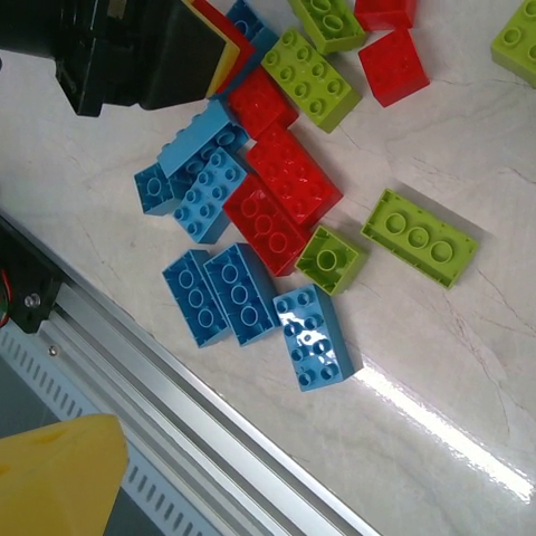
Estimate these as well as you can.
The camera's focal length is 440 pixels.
Where would you grab the red lego at (390, 60), its left or right side, to pull it in toward the middle of the image?
(A) left
(B) right
A
Suppose someone exchanges the positions of the red square at (258, 105) and the red lego at (390, 60); where would the red lego at (390, 60) sit relative to the red square at (258, 105) in the photo, left or right?
(A) left
(B) right
A
